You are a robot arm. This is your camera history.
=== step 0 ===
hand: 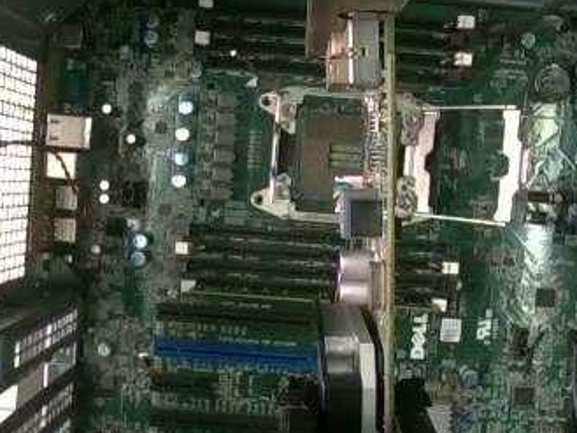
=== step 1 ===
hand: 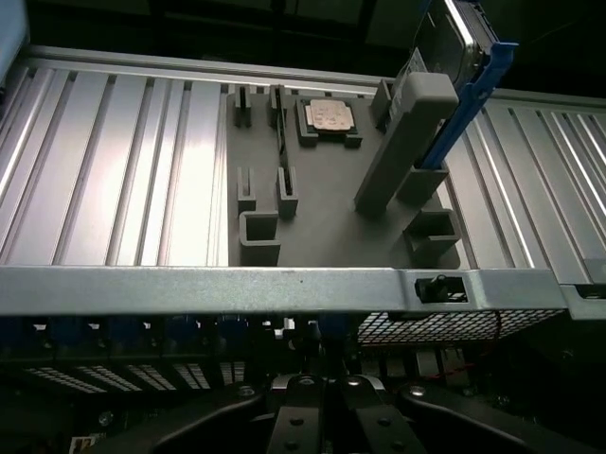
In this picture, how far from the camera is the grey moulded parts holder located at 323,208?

Somewhere near 35.2 centimeters.

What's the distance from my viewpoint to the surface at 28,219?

Depth: 31.1 centimeters.

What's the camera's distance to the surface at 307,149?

Close to 38.5 centimeters.

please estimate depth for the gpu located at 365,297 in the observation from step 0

Roughly 15.6 centimeters.

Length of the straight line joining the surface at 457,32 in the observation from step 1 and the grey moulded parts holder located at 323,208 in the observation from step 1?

~17.7 centimeters

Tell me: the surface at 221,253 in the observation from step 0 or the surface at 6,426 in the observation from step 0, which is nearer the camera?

The surface at 6,426 in the observation from step 0 is the nearer one.

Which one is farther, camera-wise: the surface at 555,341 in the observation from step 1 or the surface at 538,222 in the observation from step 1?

Looks like the surface at 538,222 in the observation from step 1.

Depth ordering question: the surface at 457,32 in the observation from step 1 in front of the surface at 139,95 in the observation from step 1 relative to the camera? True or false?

true

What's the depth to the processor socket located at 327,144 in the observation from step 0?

The processor socket located at 327,144 in the observation from step 0 sits about 39.2 centimeters away.

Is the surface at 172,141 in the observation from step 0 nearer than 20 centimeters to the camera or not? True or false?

false

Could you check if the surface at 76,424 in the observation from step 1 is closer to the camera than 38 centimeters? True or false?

true

